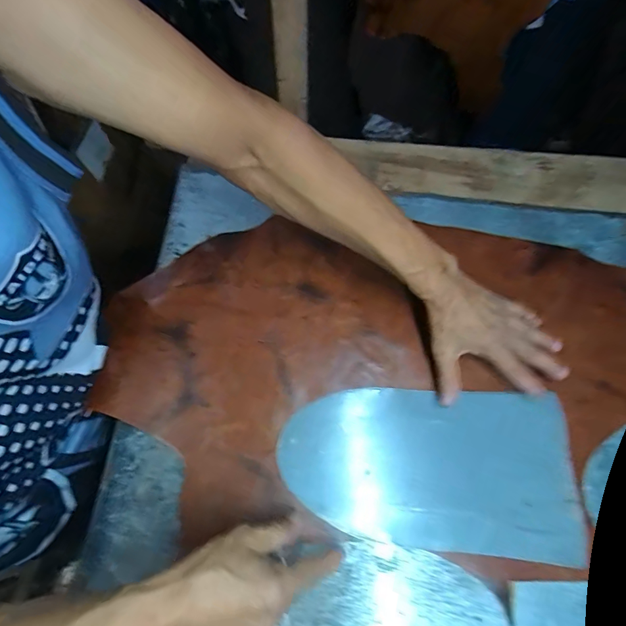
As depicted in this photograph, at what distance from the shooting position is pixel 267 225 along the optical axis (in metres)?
0.487

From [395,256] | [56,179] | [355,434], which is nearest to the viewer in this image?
[56,179]

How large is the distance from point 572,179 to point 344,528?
53.4cm

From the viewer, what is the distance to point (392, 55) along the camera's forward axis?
1245 mm

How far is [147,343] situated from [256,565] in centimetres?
24.8

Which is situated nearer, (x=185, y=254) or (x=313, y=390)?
(x=313, y=390)

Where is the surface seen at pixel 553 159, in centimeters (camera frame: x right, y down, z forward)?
(33.8, -21.5, 53.6)

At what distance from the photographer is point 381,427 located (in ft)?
1.363

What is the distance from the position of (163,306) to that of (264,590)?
11.74 inches

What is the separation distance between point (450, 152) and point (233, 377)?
0.427m

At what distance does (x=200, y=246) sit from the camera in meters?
0.480

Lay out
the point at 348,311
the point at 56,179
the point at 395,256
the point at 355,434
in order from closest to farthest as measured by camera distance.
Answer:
the point at 56,179
the point at 395,256
the point at 355,434
the point at 348,311

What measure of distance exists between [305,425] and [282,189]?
244mm

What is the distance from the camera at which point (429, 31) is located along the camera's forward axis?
1122 mm

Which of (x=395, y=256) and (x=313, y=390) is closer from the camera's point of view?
(x=395, y=256)

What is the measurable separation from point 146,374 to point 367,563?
11.65 inches

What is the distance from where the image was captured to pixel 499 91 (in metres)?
1.184

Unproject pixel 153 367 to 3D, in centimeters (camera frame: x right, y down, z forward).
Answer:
(-17.4, 5.9, 41.7)

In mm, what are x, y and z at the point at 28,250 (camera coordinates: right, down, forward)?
(-156, -34, 210)

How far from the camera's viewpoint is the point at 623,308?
461mm

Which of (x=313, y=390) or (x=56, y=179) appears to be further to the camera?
(x=313, y=390)

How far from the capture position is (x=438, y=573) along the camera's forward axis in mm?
372

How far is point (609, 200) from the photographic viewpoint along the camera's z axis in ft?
1.699
